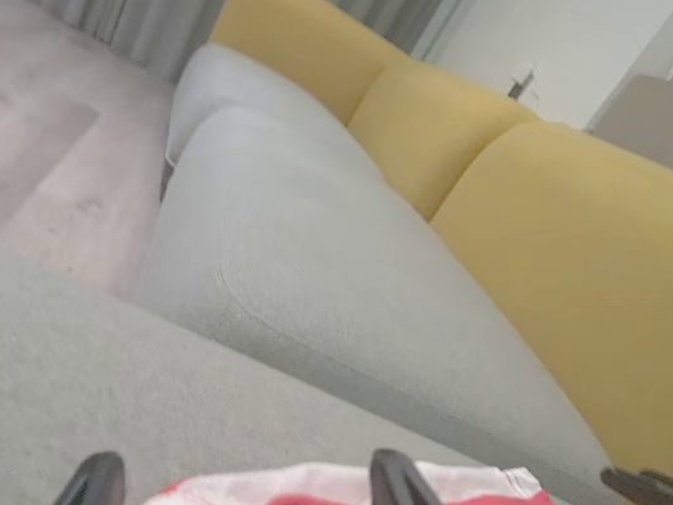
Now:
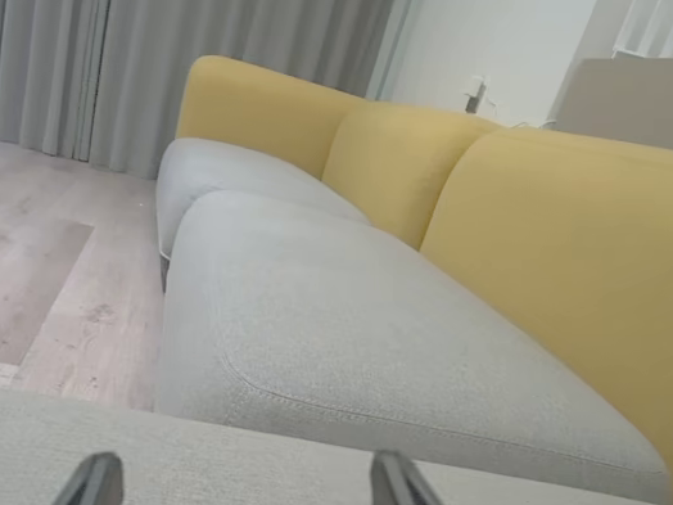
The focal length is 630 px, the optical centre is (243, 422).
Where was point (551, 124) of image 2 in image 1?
[591, 129]
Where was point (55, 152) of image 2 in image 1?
[77, 24]
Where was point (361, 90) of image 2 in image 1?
[409, 45]
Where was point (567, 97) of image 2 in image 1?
[613, 106]
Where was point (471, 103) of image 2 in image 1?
[516, 89]
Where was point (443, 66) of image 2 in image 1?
[497, 43]
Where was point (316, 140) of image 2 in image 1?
[351, 85]
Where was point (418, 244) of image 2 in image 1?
[429, 216]
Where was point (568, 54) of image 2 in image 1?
[625, 64]
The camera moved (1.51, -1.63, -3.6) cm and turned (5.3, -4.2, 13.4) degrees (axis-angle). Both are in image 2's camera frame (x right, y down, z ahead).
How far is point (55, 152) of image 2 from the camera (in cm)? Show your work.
Match in image 1: (77, 24)
Lens distortion: too large to triangulate
Depth by eye ≈ 341.4 cm
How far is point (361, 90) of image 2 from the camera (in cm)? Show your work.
Match in image 1: (409, 45)
Lens distortion: small
With the camera's turn undone = (409, 45) rotated by (-5.3, 4.2, -13.4) degrees = (366, 83)
Shift in y = 83 - 90 = -7 px, too small to triangulate
Depth by eye ≈ 343.8 cm
